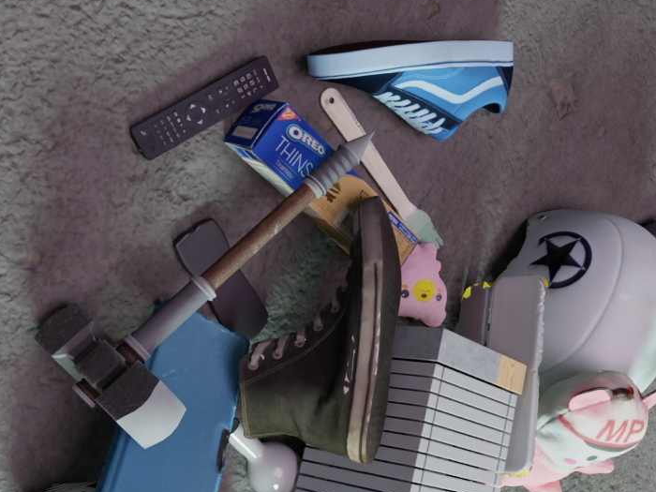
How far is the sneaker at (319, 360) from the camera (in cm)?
75.8
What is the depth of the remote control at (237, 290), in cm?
78.0
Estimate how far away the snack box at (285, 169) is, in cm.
80.1
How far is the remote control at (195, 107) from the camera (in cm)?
73.1
